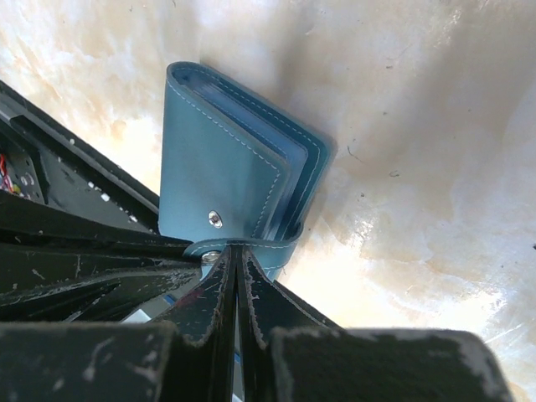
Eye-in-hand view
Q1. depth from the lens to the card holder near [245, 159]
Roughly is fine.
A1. 13 centimetres.

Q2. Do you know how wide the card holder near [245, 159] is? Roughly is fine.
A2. 7 centimetres.

